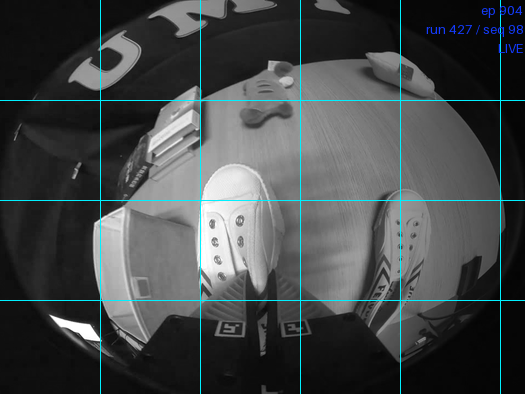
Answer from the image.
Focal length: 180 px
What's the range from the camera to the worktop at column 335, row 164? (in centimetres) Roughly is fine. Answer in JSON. {"result_cm": 30}
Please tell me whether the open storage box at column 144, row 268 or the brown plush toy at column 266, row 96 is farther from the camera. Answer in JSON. {"result": "brown plush toy"}
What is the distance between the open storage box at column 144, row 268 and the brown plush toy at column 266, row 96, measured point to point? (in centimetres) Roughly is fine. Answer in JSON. {"result_cm": 46}
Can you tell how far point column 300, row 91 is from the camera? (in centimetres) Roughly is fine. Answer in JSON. {"result_cm": 39}
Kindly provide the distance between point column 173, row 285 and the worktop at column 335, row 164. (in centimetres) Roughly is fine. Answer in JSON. {"result_cm": 38}
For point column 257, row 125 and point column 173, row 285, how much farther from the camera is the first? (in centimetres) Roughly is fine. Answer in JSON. {"result_cm": 16}
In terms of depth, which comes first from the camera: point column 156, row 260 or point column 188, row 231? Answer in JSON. {"result": "point column 156, row 260"}
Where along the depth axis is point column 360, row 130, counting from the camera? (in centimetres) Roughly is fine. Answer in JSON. {"result_cm": 29}
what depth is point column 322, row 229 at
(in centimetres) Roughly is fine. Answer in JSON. {"result_cm": 27}
